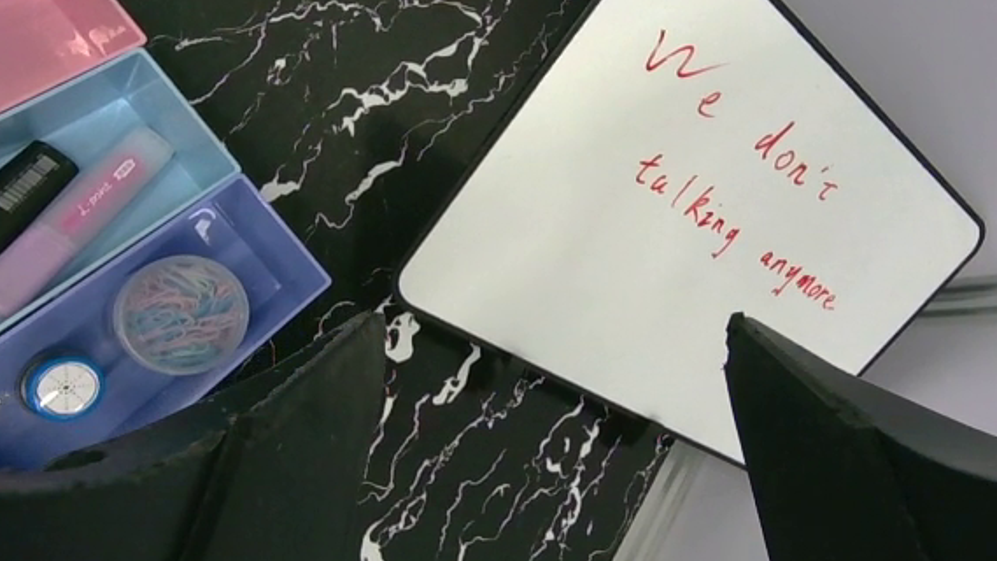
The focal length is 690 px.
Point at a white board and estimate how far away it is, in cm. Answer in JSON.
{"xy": [685, 102], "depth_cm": 44.1}
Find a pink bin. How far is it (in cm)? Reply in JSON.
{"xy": [58, 23], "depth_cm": 36.7}
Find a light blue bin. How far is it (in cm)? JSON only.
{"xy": [83, 118], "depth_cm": 36.5}
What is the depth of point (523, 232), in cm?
44.7
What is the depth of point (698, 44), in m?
0.425
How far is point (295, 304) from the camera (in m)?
0.372
